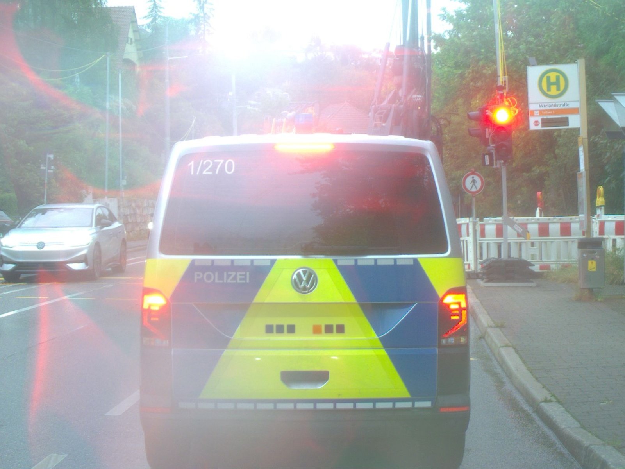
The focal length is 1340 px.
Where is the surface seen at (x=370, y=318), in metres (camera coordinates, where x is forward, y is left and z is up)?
(7.04, -0.30, -0.44)

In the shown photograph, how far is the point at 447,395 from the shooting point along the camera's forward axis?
22.8 feet

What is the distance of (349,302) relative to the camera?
22.9 ft

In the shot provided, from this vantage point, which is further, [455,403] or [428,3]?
[428,3]

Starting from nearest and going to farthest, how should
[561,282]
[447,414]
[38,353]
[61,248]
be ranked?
[447,414], [38,353], [561,282], [61,248]

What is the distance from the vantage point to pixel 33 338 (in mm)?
15431

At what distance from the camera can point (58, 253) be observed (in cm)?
2604

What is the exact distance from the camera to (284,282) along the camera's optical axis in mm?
7000

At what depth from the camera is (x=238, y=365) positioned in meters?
6.99

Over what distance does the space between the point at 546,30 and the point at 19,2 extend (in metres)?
22.6

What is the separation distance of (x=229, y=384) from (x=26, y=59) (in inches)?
1662

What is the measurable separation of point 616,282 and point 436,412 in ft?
51.9

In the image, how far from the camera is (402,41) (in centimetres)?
5766

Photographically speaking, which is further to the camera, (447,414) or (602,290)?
(602,290)

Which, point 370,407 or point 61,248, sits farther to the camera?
point 61,248

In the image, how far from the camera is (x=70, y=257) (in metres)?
25.9

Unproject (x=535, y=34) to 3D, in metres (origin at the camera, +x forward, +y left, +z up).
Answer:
(34.19, -5.71, 5.06)

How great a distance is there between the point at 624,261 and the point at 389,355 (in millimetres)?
16311

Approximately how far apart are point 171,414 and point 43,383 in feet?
16.5

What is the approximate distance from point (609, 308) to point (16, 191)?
28.0 meters

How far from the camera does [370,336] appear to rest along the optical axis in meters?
7.01

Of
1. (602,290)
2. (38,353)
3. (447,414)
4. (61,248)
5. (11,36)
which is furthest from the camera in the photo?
(11,36)

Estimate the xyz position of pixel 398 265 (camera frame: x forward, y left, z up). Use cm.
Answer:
(700, -45, -16)
